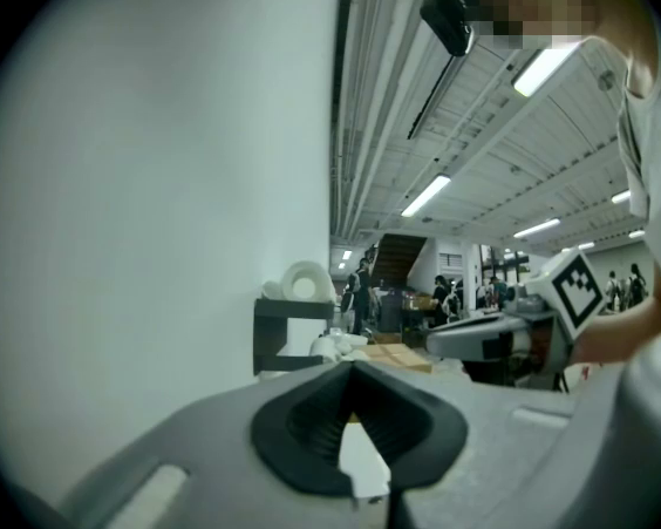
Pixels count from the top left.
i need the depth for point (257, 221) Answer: around 0.20 m
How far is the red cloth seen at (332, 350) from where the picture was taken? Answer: not visible
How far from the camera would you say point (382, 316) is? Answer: around 3.38 m
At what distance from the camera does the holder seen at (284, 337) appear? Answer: around 0.32 m
